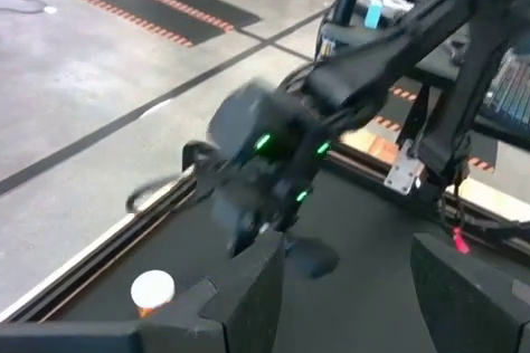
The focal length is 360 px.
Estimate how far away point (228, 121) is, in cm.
33.0
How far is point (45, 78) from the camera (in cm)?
204.0
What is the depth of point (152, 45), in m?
2.539
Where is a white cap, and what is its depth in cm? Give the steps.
Location: (152, 286)
Edge pixels: (131, 289), (173, 289)
Size in pixels = 173 - 131 = 42 px
Real size ~ 4.5 cm
Distance = focal length * real size / size in pixels = 360 * 4.5 / 42 = 38.6 cm
